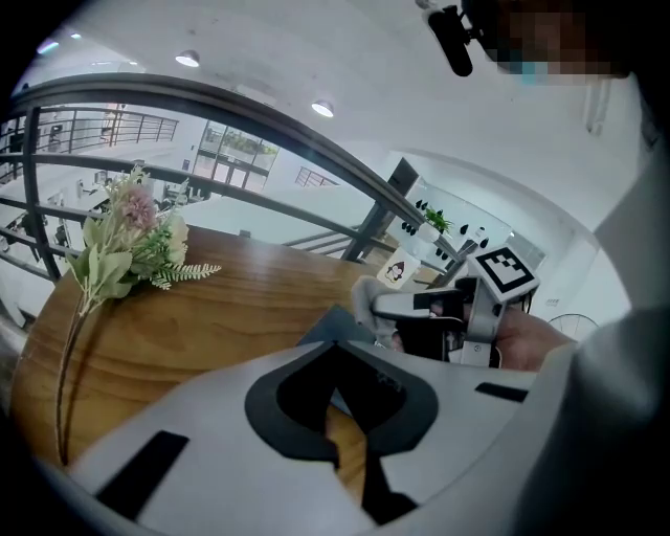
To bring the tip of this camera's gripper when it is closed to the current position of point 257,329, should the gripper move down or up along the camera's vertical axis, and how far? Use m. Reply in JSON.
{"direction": "down", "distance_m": 0.027}

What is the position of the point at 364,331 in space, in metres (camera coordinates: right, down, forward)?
(0.050, 0.110, 0.245)

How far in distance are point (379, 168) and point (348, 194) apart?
4.987ft

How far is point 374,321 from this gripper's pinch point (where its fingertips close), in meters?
0.10

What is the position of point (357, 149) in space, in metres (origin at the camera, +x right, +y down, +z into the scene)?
(0.572, -2.838, 3.365)

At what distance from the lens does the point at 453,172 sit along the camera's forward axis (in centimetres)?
261.4

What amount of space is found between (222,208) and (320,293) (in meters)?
1.86

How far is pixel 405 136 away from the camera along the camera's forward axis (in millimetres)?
2208

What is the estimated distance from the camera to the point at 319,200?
2035 mm

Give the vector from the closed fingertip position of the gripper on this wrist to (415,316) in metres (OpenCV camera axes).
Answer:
(0.078, 0.003, 0.044)

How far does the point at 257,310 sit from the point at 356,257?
0.57 m

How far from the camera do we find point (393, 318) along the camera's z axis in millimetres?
174

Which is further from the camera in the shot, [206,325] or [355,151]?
[355,151]

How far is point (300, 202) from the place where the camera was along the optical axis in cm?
194.6

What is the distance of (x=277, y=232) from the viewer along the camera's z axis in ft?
6.56

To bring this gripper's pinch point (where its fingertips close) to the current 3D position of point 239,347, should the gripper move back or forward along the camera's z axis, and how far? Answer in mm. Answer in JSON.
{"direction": "forward", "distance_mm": 36}

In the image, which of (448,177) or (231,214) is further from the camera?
(448,177)

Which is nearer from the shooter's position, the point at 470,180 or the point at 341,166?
the point at 341,166

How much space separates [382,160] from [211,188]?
11.549 feet

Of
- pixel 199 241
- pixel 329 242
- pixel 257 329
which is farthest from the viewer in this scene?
pixel 329 242

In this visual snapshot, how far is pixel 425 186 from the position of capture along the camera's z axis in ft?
12.38

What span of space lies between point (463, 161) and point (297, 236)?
101.13 inches

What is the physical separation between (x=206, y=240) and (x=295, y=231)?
1.94m

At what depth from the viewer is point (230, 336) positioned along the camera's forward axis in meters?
0.15

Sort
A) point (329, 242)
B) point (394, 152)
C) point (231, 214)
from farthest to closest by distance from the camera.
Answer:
point (394, 152) > point (329, 242) > point (231, 214)

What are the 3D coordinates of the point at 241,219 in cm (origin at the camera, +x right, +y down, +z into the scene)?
(-109.8, -53.6, 168.0)

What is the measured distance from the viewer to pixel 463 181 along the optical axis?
104.12 inches
